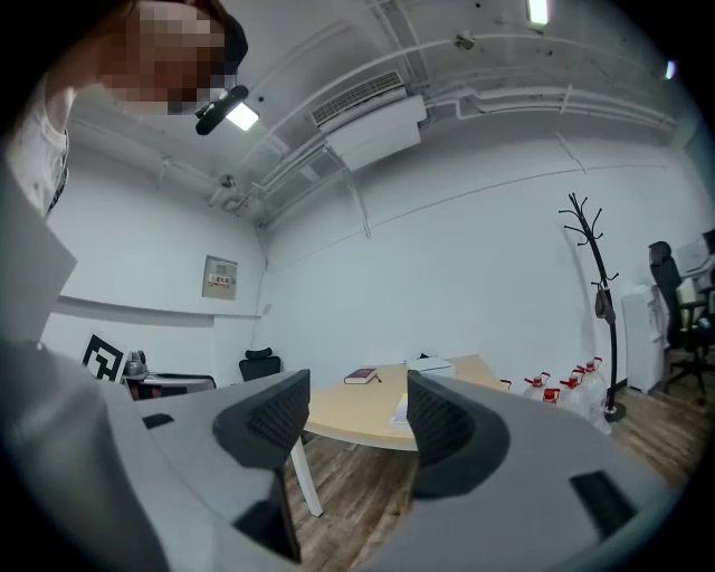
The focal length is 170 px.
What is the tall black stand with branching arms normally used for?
Hanging coats and bags
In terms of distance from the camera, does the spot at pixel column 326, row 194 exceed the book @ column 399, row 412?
yes
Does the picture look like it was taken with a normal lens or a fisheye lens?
A fisheye lens
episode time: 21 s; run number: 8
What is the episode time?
The episode time is 21 s.
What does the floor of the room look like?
Brown wood planks
